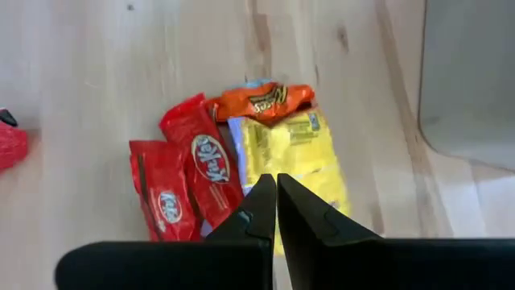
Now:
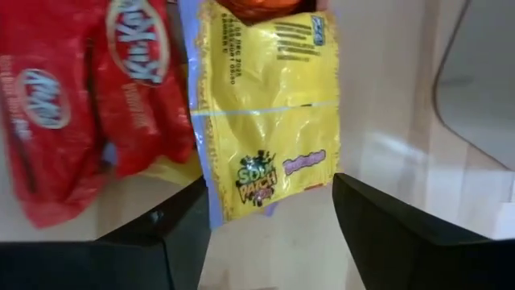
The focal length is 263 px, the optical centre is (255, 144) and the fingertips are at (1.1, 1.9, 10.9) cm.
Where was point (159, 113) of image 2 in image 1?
[232, 198]
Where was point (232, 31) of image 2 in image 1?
[262, 133]
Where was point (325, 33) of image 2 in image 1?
[319, 122]
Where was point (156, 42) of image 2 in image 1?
[221, 157]
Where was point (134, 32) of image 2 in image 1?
[208, 155]
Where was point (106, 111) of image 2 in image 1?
[201, 205]
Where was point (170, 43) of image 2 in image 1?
[228, 156]
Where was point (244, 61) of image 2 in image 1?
[271, 150]
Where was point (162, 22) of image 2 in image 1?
[222, 146]
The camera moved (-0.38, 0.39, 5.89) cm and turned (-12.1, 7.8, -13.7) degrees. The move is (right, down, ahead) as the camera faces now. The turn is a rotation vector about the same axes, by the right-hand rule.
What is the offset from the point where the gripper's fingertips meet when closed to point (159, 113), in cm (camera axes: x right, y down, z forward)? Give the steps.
Match in image 1: (232, 198)
Lens distortion: small
Corrected for the turn = (232, 198) rotated by (12.1, -7.8, 13.7) degrees = (191, 131)
Shift in x = 191 - 159 = 32 px
Pixels from centre = 191 - 255 = -64 px
Depth = (focal length * move right - pixels from centre * move ahead) / shift = (263 * (-0.38) - (-64) * 5.89) / 32 = (-99.94 - (-376.96)) / 32 = 277.02 / 32 = 8.7 cm
Right of the camera = (x - centre x) * depth / focal length = (159 - 255) * 8.7 / 263 = -3.2 cm
Down from the camera = (y - centre y) * depth / focal length = (113 - 144) * 8.7 / 263 = -1.0 cm
From the fingertips = (right, down, depth) - fingertips = (-3.2, -1.0, 8.7) - (1.1, 1.9, 10.9) = (-4.3, -2.9, -2.2) cm
If I closed now, would that point be between the fingertips? no
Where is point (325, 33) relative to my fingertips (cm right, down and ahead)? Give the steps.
Match in image 1: (319, 122)
Lens distortion: small
Corrected for the turn = (319, 122) rotated by (12.1, -7.8, 13.7) degrees = (294, 78)
Shift in y = 78 - 33 = 45 px
Pixels from centre = 78 - 144 = -66 px
Depth = (focal length * move down - pixels from centre * move ahead) / shift = (263 * 0.39 - (-66) * 5.89) / 45 = (102.57 - (-388.74)) / 45 = 491.31 / 45 = 10.9 cm
Right of the camera = (x - centre x) * depth / focal length = (325 - 255) * 10.9 / 263 = 2.9 cm
Down from the camera = (y - centre y) * depth / focal length = (33 - 144) * 10.9 / 263 = -4.6 cm
From the fingertips = (right, down, depth) - fingertips = (2.9, -4.6, 10.9) - (1.1, 1.9, 10.9) = (1.8, -6.5, 0.0) cm
If I closed now, would that point be between the fingertips? no
